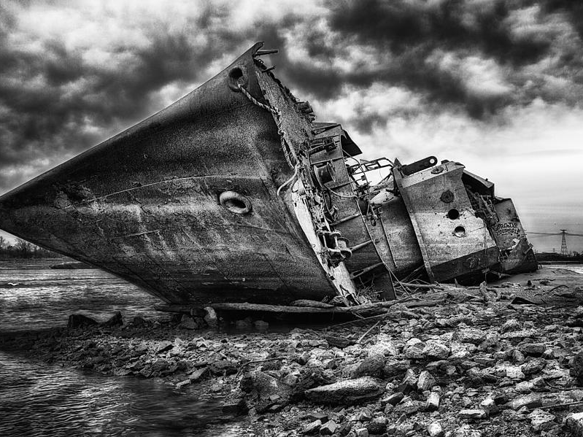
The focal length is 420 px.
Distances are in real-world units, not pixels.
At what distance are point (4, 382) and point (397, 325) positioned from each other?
5.01 metres

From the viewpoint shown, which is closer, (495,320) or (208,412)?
(208,412)

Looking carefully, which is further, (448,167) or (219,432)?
(448,167)

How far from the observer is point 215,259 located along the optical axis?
22.1ft

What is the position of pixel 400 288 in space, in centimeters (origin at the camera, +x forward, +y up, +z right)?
(863, -144, 224)

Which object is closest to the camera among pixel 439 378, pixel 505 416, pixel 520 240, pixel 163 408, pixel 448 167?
pixel 505 416

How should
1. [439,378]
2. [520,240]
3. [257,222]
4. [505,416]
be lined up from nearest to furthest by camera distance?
[505,416]
[439,378]
[257,222]
[520,240]

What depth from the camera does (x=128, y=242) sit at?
715 centimetres

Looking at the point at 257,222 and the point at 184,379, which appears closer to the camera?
the point at 184,379

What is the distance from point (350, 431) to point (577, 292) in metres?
6.31

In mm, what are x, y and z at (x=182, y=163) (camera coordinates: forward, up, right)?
(6380, 844, -1688)

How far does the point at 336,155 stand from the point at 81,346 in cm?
577

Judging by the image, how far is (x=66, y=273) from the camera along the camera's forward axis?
43.6 m

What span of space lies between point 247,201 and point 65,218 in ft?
11.3

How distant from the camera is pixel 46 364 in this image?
5680 millimetres

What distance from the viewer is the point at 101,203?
6880 millimetres

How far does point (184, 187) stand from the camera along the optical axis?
645cm

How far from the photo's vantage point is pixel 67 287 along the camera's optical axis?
21.8m

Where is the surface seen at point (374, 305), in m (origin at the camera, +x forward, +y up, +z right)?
(6.53, -1.36, 1.30)

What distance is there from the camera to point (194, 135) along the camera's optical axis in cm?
628

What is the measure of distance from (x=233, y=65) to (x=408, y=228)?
16.8ft

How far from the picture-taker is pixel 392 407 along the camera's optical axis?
9.66 feet

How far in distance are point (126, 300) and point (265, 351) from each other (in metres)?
11.3
